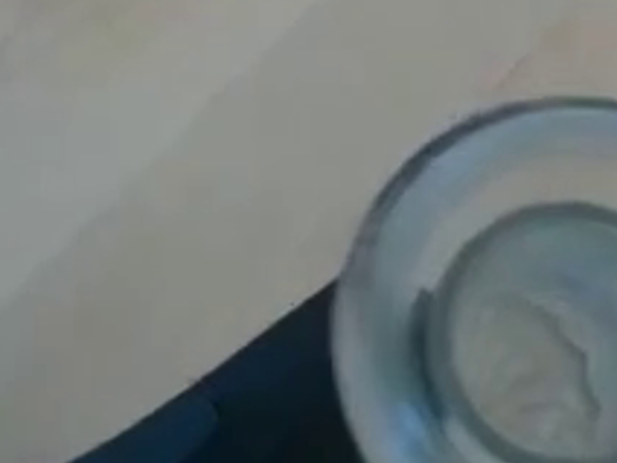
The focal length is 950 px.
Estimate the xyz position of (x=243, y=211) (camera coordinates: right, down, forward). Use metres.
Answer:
(-0.014, -0.005, 0.218)

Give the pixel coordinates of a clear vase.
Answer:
[580, 330]

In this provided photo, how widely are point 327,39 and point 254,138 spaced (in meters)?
0.030

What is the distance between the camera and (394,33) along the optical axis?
224 millimetres

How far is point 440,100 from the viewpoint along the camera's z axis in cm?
21.9

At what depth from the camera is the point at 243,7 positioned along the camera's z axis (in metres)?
0.229

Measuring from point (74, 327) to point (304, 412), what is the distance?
5.96 inches

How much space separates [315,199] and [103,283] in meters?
0.050

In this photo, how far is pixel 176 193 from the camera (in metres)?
0.221

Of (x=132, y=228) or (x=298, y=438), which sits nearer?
(x=298, y=438)

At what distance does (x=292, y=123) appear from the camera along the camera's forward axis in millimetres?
222

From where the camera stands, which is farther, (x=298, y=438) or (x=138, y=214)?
(x=138, y=214)

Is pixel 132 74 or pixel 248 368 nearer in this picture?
pixel 248 368

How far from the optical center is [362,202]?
21.6cm

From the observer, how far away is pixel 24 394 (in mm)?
215

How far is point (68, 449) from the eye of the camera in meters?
0.212

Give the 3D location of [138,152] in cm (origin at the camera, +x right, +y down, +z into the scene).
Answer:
(-3.8, -1.9, 22.3)

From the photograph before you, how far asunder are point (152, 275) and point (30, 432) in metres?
0.041
